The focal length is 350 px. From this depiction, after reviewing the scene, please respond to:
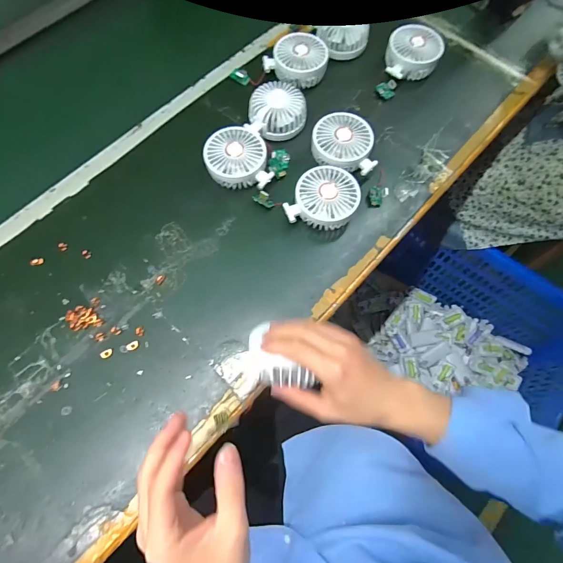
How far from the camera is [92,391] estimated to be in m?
0.430

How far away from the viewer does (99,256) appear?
48.9 cm

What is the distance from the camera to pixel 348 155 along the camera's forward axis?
496 millimetres

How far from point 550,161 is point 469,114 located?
212 millimetres

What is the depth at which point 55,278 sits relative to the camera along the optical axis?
47.8 cm

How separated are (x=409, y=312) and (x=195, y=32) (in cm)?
92.7

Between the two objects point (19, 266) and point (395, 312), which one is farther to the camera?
point (395, 312)

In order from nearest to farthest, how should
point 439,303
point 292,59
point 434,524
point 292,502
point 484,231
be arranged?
point 434,524 < point 292,502 < point 292,59 < point 484,231 < point 439,303

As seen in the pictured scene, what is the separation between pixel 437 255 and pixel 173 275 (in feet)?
2.421

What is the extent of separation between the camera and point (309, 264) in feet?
1.604

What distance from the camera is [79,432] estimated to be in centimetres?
41.7

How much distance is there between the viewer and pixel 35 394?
0.430 metres

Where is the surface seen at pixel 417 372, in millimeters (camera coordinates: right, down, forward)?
(386, 258, 985)

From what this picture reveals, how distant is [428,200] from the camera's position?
0.519 metres

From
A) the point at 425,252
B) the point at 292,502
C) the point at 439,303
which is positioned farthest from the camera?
the point at 439,303

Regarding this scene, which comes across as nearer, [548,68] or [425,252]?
[548,68]

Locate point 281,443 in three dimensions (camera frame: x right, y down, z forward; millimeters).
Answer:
(0, 256, 549)

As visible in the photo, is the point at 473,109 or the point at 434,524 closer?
the point at 434,524

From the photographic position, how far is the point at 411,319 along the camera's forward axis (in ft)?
3.557

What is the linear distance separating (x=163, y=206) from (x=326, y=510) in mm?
479

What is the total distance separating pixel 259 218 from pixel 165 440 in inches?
12.98

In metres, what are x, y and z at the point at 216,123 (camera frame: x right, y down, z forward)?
(-0.104, -0.255, 0.559)

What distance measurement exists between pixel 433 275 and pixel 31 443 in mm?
992
